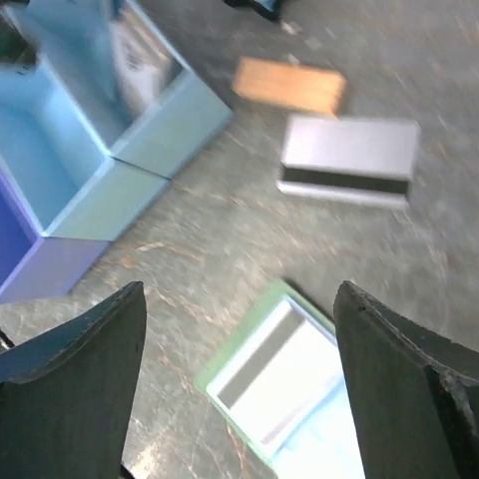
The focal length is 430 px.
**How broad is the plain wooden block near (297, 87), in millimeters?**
~28 mm

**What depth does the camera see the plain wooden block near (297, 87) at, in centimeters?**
~28.5 cm

